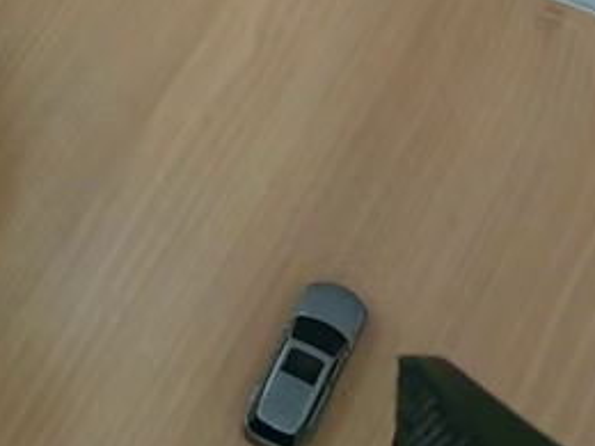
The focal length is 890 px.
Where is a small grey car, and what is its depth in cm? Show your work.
Position in the image: (287, 403)
Opposite edges: (275, 354), (335, 384)
Size in pixels = √((335 - 275)² + (384 - 354)²) = 67 px
Actual size ≈ 2.4 cm
Depth = focal length · actual size / size in pixels = 890 · 2.4 / 67 = 31.9 cm
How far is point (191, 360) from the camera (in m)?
0.351
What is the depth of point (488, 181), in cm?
36.9
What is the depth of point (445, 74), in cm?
39.2
